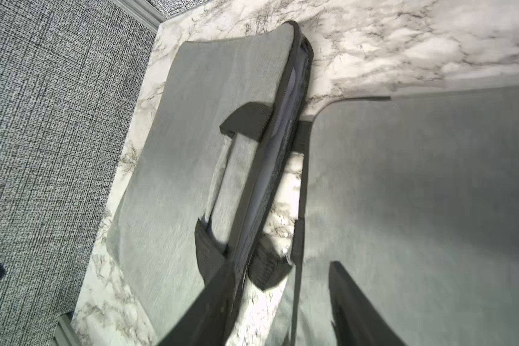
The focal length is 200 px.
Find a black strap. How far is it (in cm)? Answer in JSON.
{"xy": [247, 121], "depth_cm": 21.2}
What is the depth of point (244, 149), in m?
0.209
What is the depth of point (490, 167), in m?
0.138
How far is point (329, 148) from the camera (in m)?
0.187
